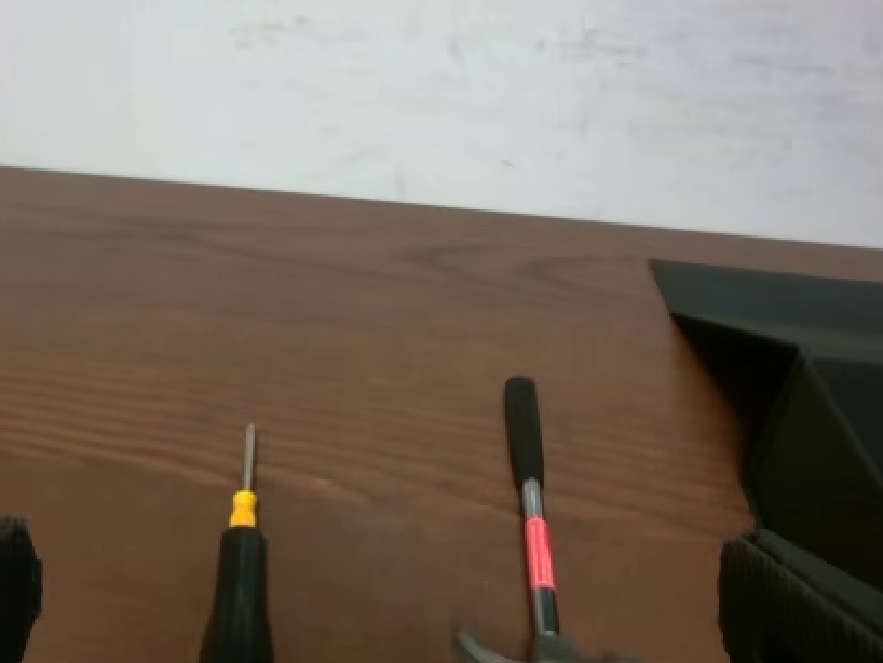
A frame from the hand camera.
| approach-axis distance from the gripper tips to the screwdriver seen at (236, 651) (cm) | 9.5 |
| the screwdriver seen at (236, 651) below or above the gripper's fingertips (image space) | below |
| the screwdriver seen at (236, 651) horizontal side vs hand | left |
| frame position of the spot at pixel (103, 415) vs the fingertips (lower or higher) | higher |
